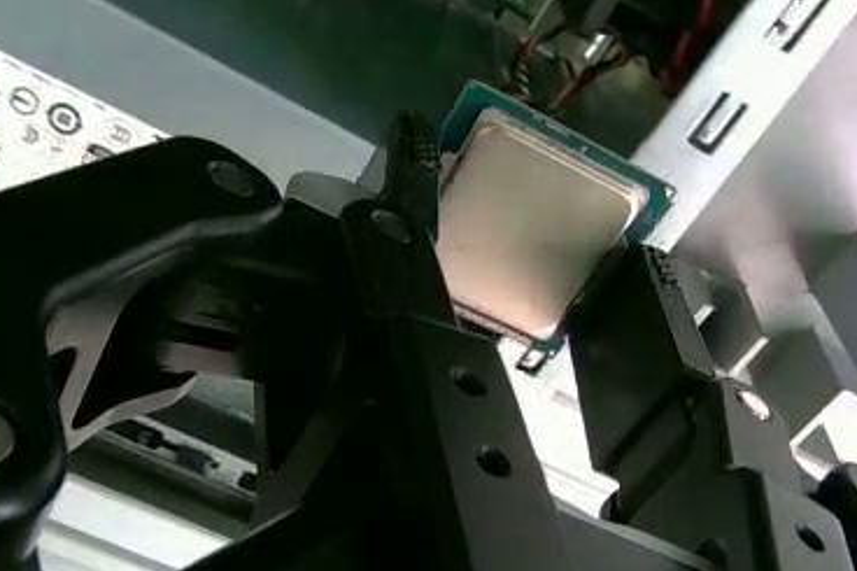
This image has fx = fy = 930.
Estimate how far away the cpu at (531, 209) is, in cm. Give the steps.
Real size ≈ 3.3 cm
Opposite edges: (475, 314), (573, 133)
Apparent size = √((573 - 475)² + (314 - 133)²) = 206 px
Depth = focal length · real size / apparent size = 930 · 3.3 / 206 = 14.9 cm
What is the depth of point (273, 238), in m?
0.107
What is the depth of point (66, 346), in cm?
8.4
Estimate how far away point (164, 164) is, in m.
0.101
